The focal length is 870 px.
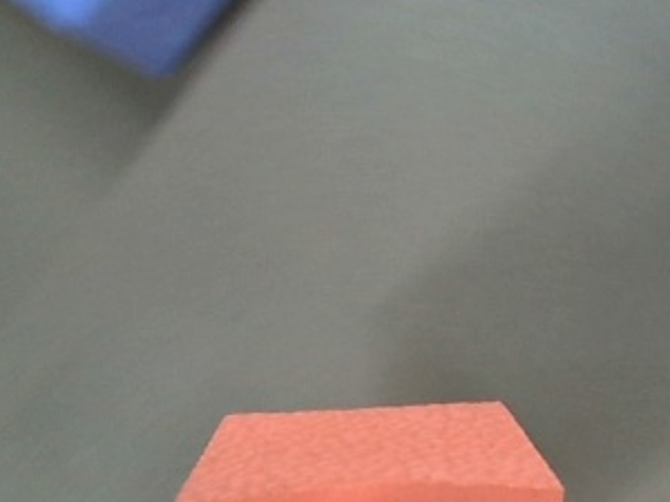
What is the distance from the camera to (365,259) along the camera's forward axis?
0.787 ft

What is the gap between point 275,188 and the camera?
242mm

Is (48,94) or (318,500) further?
(48,94)

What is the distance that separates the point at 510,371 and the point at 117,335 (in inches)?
4.35

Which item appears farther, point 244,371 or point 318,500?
point 244,371

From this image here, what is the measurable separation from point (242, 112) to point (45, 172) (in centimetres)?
5.7

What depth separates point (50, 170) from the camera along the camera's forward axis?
0.248 m

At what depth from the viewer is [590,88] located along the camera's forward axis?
0.231 meters

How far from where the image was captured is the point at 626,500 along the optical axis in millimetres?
235

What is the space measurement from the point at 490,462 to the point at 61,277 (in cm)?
15.1

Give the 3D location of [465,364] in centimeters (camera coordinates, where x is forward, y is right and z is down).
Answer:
(23.8, 3.7, 3.2)

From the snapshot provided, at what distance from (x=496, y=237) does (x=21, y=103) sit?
13.4 cm

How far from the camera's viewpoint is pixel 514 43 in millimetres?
233

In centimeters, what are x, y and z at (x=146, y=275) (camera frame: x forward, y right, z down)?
(24.7, -5.2, 0.7)

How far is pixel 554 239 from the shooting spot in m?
0.234

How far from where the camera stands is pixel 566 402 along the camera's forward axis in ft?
0.772

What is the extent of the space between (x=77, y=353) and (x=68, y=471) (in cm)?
3.4

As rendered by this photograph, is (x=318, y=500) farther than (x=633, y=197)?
No

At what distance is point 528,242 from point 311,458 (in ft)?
0.366

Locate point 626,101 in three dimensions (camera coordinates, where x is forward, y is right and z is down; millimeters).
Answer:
(230, 79, -40)

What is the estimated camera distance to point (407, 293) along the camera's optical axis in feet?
0.783
